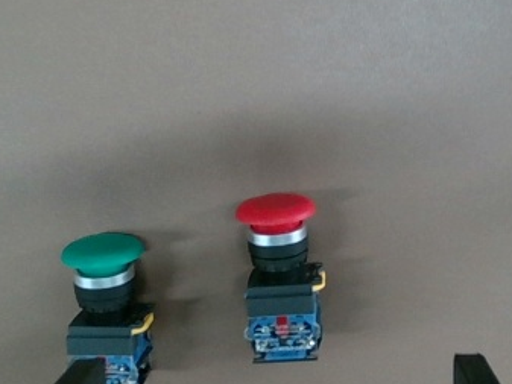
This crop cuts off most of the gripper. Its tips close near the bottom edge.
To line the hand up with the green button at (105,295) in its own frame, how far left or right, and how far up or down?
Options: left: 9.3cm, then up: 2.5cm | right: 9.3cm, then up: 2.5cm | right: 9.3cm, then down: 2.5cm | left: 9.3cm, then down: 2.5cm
left: 9.3cm, then down: 2.5cm
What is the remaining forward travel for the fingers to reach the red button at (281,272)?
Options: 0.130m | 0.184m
0.130m
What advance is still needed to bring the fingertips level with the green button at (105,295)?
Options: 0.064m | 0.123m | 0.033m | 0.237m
0.123m
